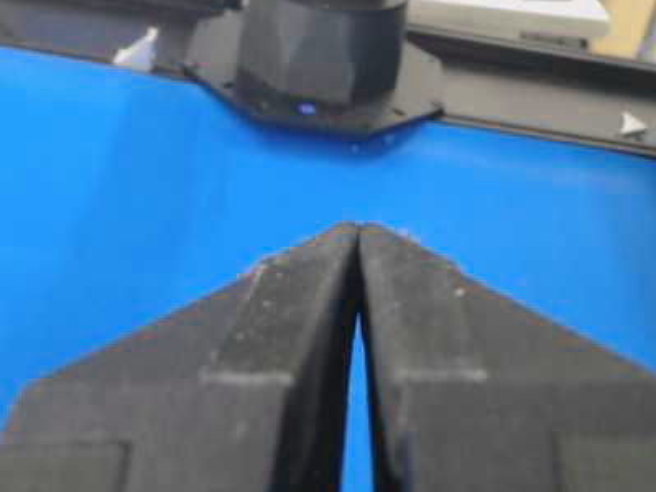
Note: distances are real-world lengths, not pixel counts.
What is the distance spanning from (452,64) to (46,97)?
33.3cm

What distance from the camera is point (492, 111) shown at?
825 millimetres

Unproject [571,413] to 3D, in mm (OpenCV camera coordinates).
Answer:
(17, 12, 75)

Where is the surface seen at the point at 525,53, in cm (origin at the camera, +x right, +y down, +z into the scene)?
(16.8, -16.4, 90.2)

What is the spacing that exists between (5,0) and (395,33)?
31.8 centimetres

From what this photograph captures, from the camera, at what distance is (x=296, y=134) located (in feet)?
2.48

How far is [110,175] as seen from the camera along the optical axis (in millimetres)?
675

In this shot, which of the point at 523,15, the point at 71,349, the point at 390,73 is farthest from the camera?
the point at 523,15

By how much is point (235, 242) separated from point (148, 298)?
0.251ft

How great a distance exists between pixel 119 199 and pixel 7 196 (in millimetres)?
65

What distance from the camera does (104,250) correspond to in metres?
0.61

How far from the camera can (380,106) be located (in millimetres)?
772

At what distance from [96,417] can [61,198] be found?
1.934 ft

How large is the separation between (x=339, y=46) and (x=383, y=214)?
132mm

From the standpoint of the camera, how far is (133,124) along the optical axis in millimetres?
729

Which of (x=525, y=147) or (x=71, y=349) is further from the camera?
(x=525, y=147)

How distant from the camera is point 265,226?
26.00 inches

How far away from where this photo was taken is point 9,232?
611 millimetres

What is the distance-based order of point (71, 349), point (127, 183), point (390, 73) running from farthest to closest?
point (390, 73)
point (127, 183)
point (71, 349)

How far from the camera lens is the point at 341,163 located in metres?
0.73

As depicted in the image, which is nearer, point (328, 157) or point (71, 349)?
point (71, 349)

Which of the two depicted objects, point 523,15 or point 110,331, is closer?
point 110,331

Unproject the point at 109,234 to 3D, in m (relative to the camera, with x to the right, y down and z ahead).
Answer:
(-0.127, -0.007, 0.626)
